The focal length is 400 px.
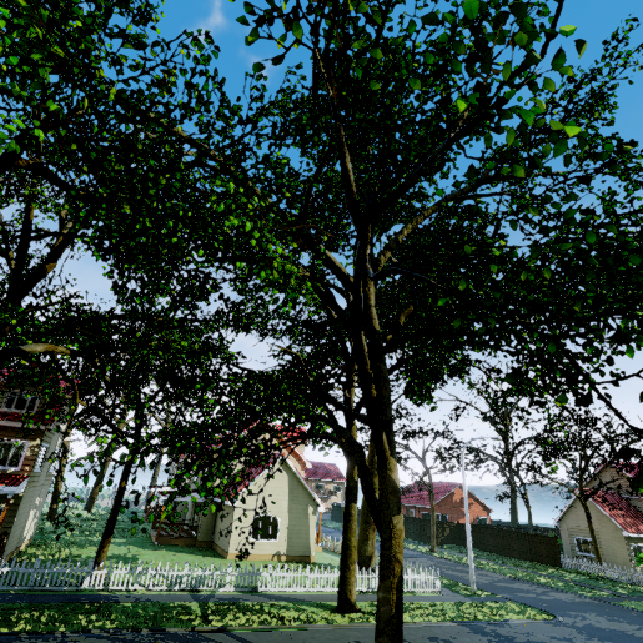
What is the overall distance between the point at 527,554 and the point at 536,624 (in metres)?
24.2

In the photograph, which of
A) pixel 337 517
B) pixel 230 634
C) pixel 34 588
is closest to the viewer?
pixel 230 634

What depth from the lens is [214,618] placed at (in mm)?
15313

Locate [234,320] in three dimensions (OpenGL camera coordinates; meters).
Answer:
(-4.87, 0.14, -21.70)

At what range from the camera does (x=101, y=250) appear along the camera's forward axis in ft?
52.7

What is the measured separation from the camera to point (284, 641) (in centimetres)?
1408

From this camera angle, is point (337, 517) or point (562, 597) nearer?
point (562, 597)

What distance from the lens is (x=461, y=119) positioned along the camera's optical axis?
13.6 ft

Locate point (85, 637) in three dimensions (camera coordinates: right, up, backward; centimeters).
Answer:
(-735, -971, -1259)

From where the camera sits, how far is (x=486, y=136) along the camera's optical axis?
4.33 m

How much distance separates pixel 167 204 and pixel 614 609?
31288 mm

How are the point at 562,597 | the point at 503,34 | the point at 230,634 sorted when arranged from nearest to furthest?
the point at 503,34, the point at 230,634, the point at 562,597

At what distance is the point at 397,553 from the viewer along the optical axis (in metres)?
9.29

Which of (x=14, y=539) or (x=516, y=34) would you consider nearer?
(x=516, y=34)

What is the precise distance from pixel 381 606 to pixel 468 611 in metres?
14.6

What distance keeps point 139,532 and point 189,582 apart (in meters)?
19.3

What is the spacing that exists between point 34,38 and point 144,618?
1736cm

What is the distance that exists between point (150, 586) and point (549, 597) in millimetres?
23107

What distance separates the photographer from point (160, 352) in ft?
46.7

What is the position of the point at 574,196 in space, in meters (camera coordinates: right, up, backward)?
(2.99, 1.50, -4.84)

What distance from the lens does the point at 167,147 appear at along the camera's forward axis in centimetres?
761

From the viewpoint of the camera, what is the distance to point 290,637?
14489 mm
